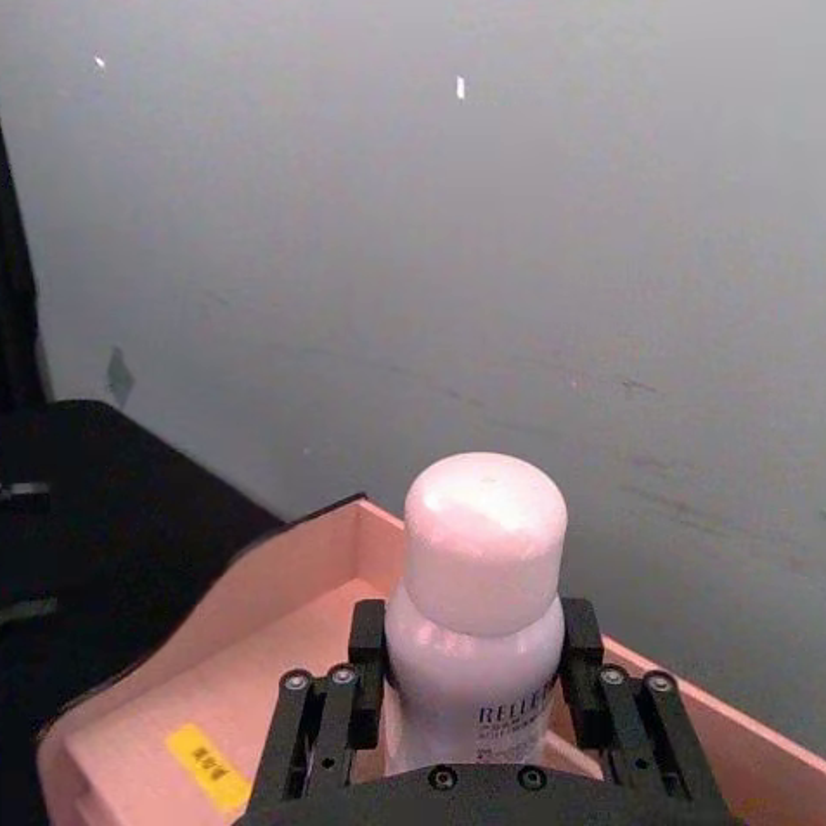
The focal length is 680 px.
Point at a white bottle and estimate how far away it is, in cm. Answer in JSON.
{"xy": [473, 625], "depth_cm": 13.6}
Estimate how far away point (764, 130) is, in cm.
29.0
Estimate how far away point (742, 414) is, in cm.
33.0
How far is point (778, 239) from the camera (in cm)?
29.9
